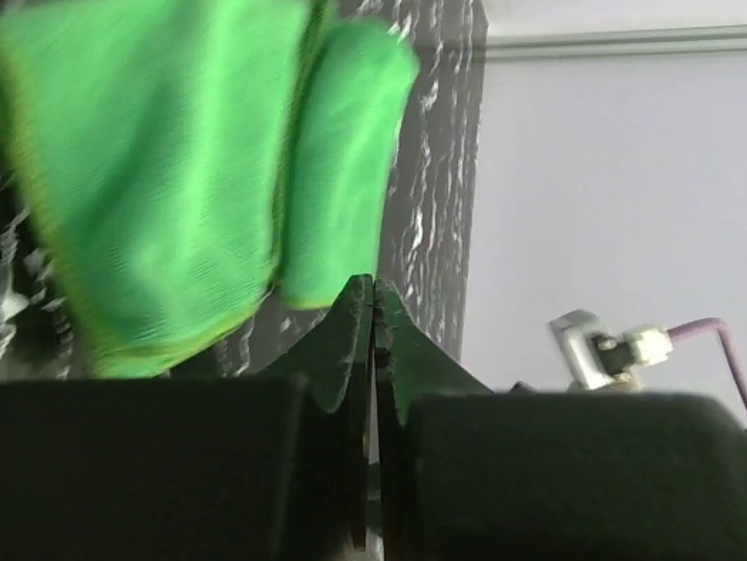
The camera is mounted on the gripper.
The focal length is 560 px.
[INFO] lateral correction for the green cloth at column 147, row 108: left
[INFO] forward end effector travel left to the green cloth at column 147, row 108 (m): 0.065
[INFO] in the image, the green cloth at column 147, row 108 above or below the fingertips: above
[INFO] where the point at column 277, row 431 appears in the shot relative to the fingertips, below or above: below
